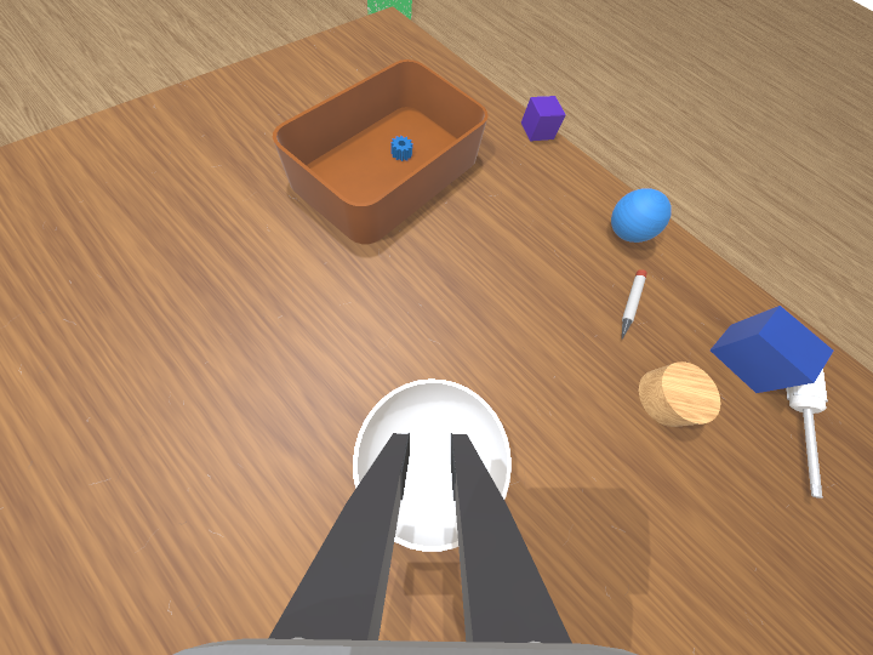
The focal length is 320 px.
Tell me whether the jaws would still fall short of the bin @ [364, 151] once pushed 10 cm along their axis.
yep
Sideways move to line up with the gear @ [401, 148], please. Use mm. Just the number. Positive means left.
37
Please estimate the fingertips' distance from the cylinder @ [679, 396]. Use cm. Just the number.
25.5
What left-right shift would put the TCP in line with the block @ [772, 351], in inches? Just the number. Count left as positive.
-12.1
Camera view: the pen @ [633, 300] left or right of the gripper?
right
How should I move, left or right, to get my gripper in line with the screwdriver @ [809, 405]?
right
